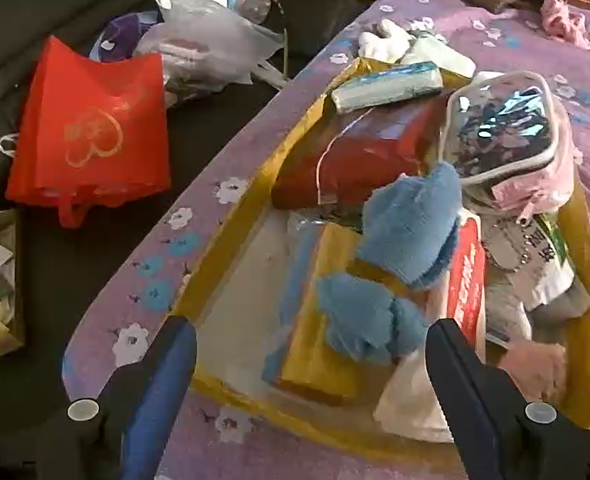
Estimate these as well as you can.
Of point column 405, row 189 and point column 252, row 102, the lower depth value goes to point column 405, row 189.
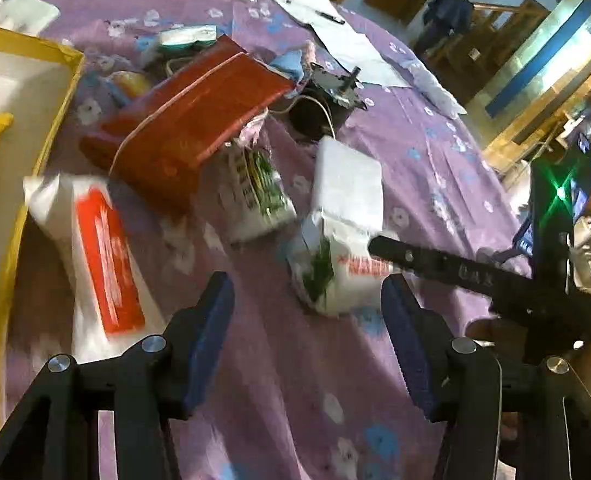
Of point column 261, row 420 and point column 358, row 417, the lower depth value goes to point column 261, row 420.
